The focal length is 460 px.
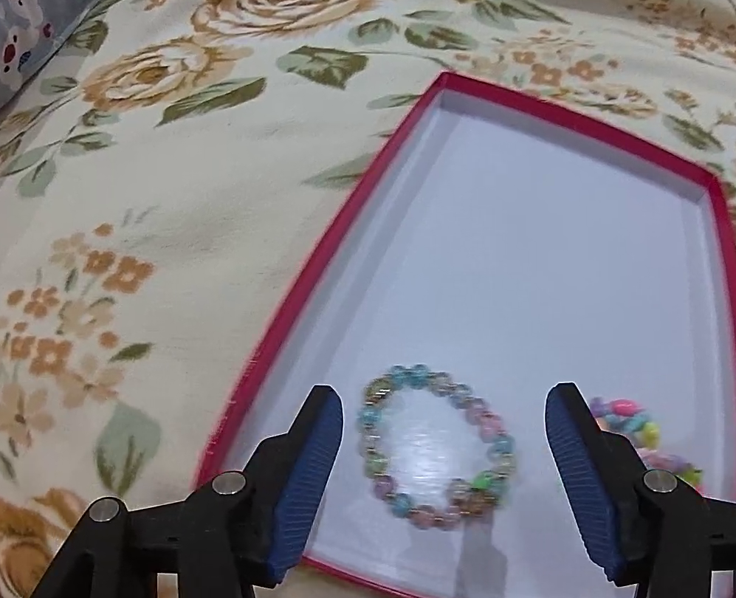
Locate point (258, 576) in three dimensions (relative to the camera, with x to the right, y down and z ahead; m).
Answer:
(-0.021, 0.048, 0.067)

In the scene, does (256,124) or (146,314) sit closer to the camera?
(146,314)

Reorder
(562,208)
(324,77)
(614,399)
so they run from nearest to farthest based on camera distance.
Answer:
(614,399) < (562,208) < (324,77)

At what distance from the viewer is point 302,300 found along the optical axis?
187 millimetres

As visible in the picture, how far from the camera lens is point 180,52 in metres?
0.371

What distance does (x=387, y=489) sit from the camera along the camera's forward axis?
16.4 cm

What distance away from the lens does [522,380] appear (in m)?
0.191

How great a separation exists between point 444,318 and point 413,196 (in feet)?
0.264

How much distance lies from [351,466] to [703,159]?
1.191 ft

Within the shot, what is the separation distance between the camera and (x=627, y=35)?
0.388 meters

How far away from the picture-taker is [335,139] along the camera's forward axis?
29.8cm

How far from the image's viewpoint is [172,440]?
0.190m

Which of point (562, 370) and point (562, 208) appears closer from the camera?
point (562, 370)

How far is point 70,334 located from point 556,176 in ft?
1.035

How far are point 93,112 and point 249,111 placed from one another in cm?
16.8

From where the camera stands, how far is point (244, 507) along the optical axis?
77 millimetres

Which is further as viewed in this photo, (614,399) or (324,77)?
(324,77)

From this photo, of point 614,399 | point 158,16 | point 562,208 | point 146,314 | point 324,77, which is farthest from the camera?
point 158,16

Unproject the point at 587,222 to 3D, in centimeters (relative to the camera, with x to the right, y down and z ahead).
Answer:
(13.0, -4.6, 24.7)

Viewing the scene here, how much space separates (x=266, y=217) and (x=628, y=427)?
0.217 metres

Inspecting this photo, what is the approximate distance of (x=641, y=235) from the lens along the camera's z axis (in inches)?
9.56

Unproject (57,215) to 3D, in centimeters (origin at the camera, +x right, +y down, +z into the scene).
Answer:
(-22.9, -5.6, 27.0)

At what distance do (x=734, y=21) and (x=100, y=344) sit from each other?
732 millimetres
